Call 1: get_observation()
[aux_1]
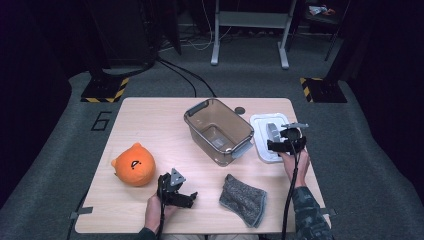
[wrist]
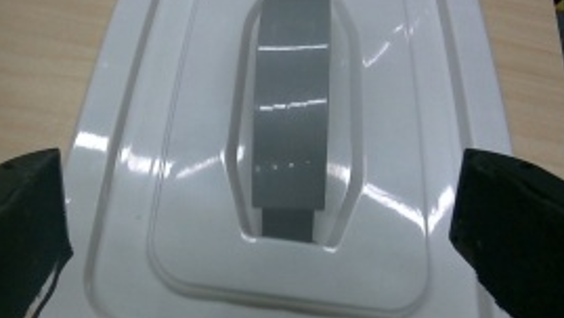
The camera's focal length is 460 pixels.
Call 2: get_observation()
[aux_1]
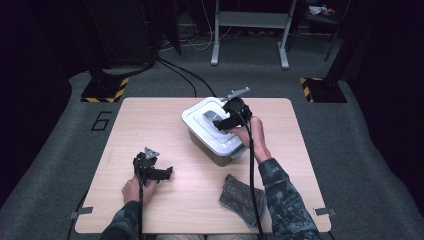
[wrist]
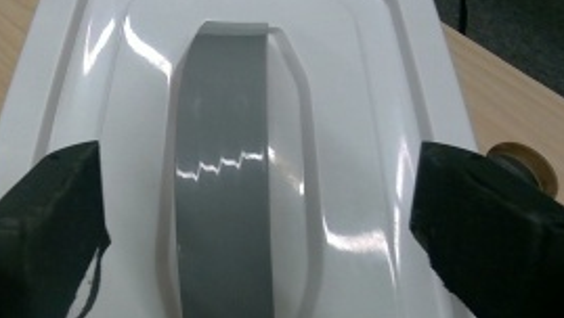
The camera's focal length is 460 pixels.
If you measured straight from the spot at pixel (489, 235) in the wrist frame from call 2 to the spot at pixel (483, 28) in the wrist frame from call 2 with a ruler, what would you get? It's about 1.369 meters.
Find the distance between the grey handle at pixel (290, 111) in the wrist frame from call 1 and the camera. That's 0.150 meters.
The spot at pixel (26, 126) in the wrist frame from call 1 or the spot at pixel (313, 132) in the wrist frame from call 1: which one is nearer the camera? The spot at pixel (313, 132) in the wrist frame from call 1 is the nearer one.
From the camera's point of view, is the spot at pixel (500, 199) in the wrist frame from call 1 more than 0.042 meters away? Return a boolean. true
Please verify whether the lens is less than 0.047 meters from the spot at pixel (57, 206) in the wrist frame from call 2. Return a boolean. false
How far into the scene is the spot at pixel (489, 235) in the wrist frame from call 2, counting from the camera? Somewhere near 0.079 meters.
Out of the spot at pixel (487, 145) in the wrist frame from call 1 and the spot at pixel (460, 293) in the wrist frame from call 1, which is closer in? Closer: the spot at pixel (460, 293) in the wrist frame from call 1
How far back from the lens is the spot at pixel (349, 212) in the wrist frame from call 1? The camera is 0.184 meters from the spot at pixel (349, 212) in the wrist frame from call 1.
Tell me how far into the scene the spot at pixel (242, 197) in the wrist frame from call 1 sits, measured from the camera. Estimated at 0.179 meters.
